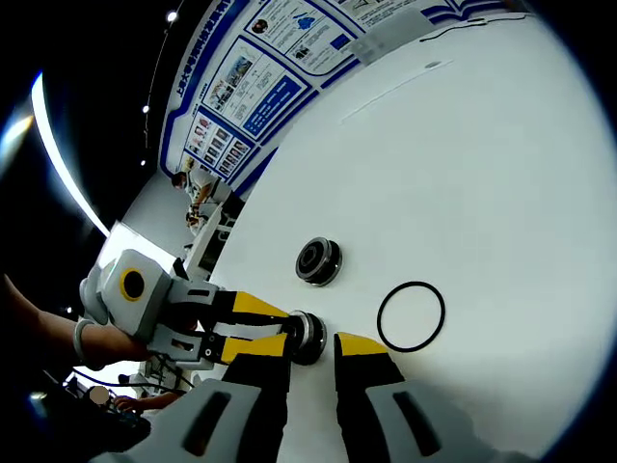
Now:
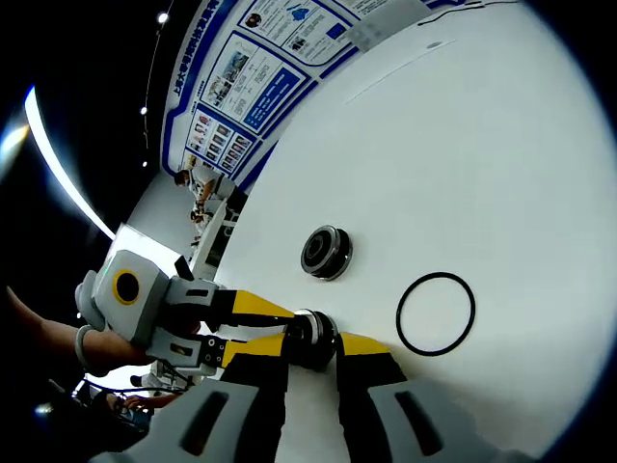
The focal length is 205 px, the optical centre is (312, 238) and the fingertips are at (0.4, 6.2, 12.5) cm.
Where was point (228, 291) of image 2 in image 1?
[228, 292]
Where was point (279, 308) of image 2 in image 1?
[275, 308]
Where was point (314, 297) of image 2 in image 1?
[307, 300]
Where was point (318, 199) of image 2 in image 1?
[313, 211]
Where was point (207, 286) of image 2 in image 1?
[208, 287]
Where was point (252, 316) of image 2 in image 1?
[250, 315]
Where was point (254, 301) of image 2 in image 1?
[253, 301]
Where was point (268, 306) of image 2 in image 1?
[265, 306]
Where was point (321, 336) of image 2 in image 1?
[311, 335]
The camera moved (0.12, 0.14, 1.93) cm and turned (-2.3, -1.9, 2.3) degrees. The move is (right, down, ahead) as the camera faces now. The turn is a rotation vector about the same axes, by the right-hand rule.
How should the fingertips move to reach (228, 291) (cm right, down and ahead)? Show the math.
Same point in image 1: (228, 292)
Lens distortion: small
Corrected for the turn = (228, 292) rotated by (2.3, 1.9, -2.3) degrees = (239, 286)
Disparity in x = 239 - 228 = 11 px
Pixels from centre = 239 - 312 = -73 px
Depth = (focal length * move right - pixels from centre * move ahead) / disparity = (205 * 0.12 - (-73) * 1.93) / 11 = (24.6 - (-140.89)) / 11 = 165.49 / 11 = 15.0 cm
Right of the camera ~ -6.8 cm
Down from the camera ~ 4.3 cm
Offset = (right, down, depth) - fingertips = (-6.8, 4.3, 15.0) - (0.4, 6.2, 12.5) = (-7.2, -1.9, 2.5) cm
If I closed now, would that point be between the fingertips? no
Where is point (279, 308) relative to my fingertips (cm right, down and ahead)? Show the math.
Same point in image 1: (275, 308)
Lens distortion: small
Corrected for the turn = (275, 308) rotated by (2.3, 1.9, -2.3) degrees = (285, 300)
Disparity in y = 300 - 308 = -8 px, too small to triangulate
Depth ~ 13.5 cm
Right of the camera ~ -2.3 cm
Down from the camera ~ 4.9 cm
Offset = (right, down, depth) - fingertips = (-2.3, 4.9, 13.5) - (0.4, 6.2, 12.5) = (-2.7, -1.3, 1.0) cm
If I closed now, would that point be between the fingertips? maybe
